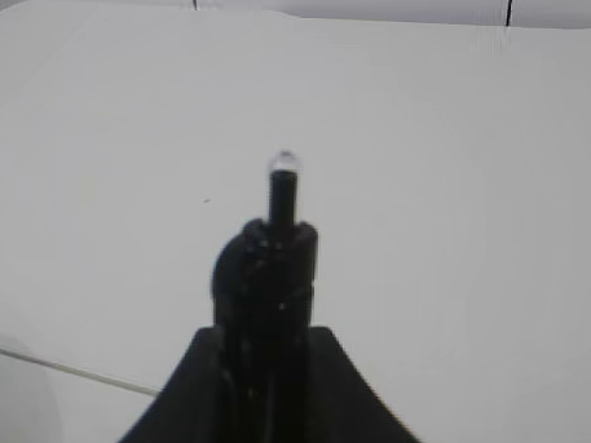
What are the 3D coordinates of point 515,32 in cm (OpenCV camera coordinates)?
(24.2, -20.9, 71.6)

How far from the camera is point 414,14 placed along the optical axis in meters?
0.797

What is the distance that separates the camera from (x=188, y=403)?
87mm

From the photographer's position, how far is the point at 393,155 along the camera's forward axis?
0.515m

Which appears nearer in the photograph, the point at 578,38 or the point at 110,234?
the point at 110,234

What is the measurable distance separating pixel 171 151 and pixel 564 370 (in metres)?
0.355

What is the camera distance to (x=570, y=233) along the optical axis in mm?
418

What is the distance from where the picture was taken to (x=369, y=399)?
0.091m

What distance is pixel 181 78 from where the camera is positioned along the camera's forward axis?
68.5cm

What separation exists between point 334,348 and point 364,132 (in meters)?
0.459

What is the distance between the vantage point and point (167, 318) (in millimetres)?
377

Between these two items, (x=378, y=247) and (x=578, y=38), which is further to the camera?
(x=578, y=38)

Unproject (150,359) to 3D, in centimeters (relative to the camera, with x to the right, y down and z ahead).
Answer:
(-8.0, 7.7, 35.0)

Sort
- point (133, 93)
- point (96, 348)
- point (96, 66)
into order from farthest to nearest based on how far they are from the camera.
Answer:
point (96, 66), point (133, 93), point (96, 348)

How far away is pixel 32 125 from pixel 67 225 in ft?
0.641

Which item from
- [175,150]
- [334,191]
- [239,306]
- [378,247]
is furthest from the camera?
[175,150]

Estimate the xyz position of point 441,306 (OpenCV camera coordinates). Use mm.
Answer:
(84, 49, 370)

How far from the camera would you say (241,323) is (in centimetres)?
9.3

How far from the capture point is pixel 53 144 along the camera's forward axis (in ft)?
1.888

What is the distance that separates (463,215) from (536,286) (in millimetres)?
79

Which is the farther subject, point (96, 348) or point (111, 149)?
point (111, 149)

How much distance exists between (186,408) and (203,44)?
0.732m

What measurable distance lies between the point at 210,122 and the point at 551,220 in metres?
0.310
